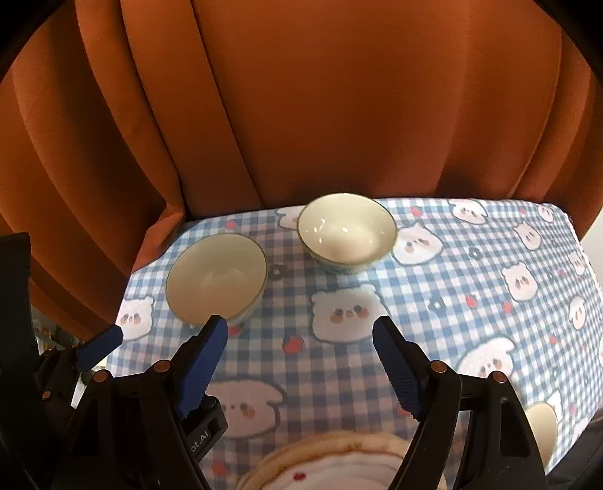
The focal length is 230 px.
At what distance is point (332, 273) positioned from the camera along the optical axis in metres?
0.32

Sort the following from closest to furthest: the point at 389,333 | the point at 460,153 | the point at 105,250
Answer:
the point at 389,333
the point at 460,153
the point at 105,250

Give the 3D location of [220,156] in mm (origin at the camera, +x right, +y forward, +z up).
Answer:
(-114, 298, 147)

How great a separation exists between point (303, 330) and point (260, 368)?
0.07 metres

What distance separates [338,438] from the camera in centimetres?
16.1

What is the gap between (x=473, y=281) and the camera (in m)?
0.29

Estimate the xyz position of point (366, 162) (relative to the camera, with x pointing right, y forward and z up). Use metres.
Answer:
(0.108, 0.342, 0.156)

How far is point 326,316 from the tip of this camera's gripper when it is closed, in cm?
16.1

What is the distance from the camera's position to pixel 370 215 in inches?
12.11

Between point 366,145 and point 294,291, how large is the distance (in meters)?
0.24

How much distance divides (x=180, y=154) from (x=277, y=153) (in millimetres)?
143

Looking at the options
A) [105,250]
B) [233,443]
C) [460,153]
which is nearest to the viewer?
[233,443]

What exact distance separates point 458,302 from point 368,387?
17.6 cm

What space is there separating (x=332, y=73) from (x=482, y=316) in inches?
15.25

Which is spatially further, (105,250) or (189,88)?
(105,250)

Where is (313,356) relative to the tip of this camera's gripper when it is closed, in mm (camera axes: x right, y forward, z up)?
(14, 124, -76)

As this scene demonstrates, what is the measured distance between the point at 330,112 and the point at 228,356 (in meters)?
0.34

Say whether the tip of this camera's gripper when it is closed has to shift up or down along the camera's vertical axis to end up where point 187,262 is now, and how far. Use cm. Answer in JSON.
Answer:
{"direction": "up", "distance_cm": 3.2}

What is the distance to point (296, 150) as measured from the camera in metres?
0.32

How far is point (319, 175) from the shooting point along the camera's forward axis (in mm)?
364

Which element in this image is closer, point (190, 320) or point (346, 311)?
point (190, 320)

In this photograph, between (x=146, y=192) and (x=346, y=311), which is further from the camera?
(x=146, y=192)

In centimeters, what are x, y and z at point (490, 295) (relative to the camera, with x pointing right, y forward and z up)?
(29.8, 26.9, -5.7)

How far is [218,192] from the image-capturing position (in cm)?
35.6

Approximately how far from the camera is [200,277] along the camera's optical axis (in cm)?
28.1

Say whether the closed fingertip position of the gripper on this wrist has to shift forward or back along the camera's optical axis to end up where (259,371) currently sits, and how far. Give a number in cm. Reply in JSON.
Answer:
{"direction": "forward", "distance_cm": 11.5}

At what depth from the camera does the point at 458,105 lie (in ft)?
0.78
